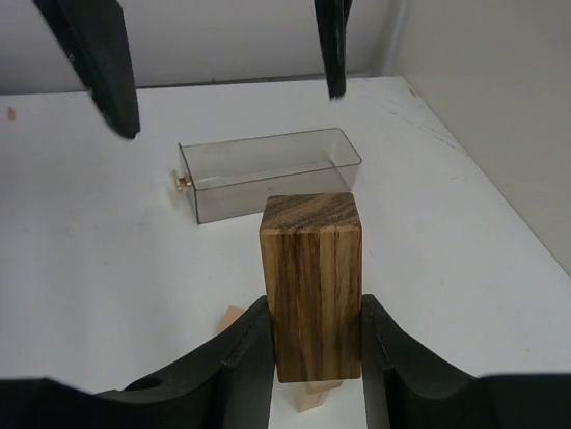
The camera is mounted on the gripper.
> Need depth of the wood block @ <309, 233> from the camera. In cm, please.
It's roughly 11.9 cm from the lens.
> Width across the wood block @ <309, 233>, please. In cm, please.
2.9 cm, roughly.
> Determine the length of the wood block @ <309, 233>. In cm, please.
My estimate is 6.5 cm.
